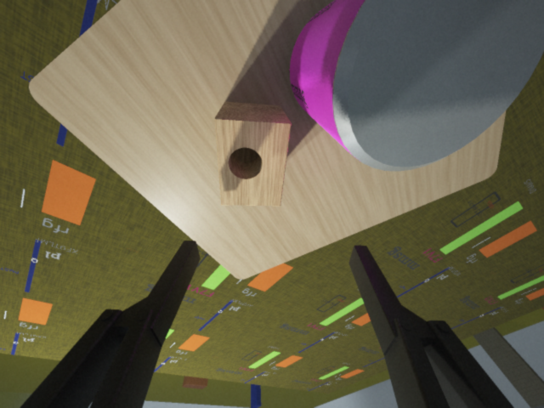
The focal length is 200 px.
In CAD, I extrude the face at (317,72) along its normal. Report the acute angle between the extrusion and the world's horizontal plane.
About 0°.
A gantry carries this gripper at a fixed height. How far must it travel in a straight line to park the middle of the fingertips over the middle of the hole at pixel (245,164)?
About 2 inches.
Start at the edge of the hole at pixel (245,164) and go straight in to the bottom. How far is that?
About 1 inch.
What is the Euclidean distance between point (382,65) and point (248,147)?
About 3 inches.
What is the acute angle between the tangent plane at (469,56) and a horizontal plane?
About 0°.
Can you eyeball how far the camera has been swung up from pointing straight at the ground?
About 35°.
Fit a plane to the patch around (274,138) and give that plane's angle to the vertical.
About 90°.
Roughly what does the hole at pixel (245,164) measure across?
About 1 inch.
